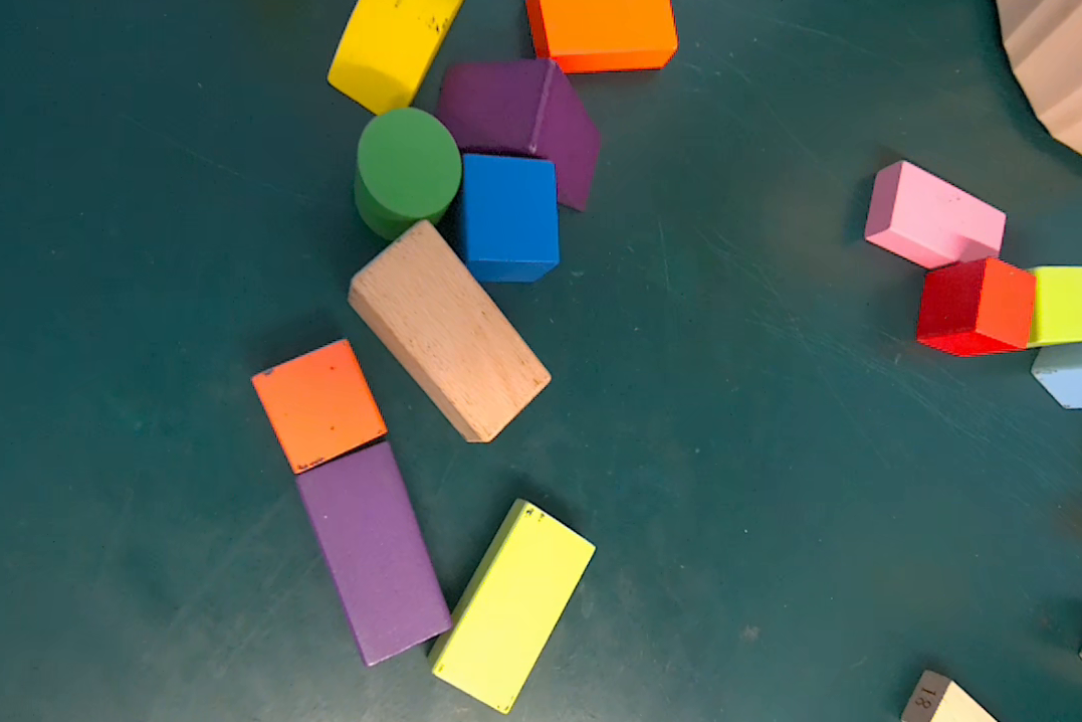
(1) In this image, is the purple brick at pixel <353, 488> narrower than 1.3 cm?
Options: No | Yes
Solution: No
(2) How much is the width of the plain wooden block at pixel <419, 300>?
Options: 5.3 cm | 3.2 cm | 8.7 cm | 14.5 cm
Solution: 3.2 cm
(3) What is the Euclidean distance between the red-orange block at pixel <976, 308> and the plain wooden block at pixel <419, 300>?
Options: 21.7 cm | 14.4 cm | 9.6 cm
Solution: 21.7 cm
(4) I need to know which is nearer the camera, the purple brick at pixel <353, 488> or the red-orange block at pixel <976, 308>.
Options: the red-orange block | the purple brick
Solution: the purple brick
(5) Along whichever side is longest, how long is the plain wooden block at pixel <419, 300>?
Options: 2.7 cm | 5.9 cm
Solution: 5.9 cm
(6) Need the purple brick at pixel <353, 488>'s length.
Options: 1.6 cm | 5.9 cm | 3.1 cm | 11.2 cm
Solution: 5.9 cm
